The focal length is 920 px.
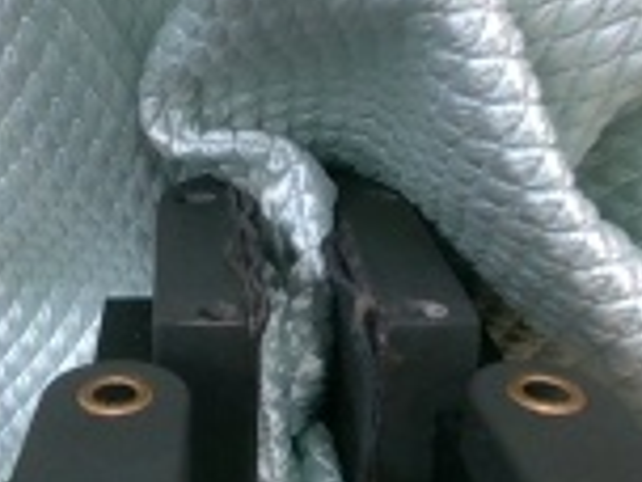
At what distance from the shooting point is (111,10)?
0.079 metres

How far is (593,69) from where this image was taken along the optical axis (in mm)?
81

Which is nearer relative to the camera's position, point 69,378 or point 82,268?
point 69,378

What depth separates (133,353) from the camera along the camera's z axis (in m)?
0.082

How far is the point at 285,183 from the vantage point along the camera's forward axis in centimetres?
9.0

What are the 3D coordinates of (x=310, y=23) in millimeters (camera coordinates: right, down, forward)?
(-1, -18, 75)

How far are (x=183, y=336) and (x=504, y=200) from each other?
30 mm

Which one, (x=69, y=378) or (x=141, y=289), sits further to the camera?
(x=141, y=289)

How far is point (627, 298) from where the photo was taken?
0.271 ft

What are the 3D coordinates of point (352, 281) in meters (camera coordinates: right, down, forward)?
(0.003, 0.004, 0.084)

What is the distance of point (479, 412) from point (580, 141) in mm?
28

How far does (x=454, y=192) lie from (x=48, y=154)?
0.126 ft

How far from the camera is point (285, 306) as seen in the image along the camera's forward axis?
90mm

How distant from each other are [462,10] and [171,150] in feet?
0.099

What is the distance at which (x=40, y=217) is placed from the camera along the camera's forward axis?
0.090m

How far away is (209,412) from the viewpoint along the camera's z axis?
7.6 cm

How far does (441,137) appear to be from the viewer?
0.081m

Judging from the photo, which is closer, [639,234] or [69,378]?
[69,378]

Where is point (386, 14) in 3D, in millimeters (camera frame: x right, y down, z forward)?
(5, -18, 73)

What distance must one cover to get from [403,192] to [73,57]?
35mm
